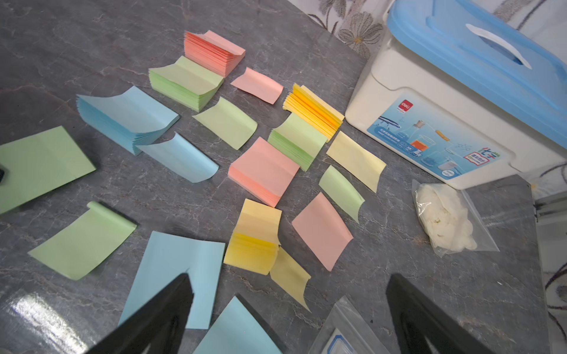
Input: Is the camera closer to point (x=159, y=342) than to point (x=301, y=148)?
Output: Yes.
Input: Ranking point (x=288, y=316) and point (x=504, y=51) by distance from the camera, which comes out farther?
Output: point (x=504, y=51)
Input: Identify whichever of point (x=209, y=246) and point (x=284, y=223) lies farther from the camera.
Output: It would be point (x=284, y=223).
Input: What's the depth of point (x=108, y=181) in this frame? In inches, please.
Output: 9.7 inches, roughly.
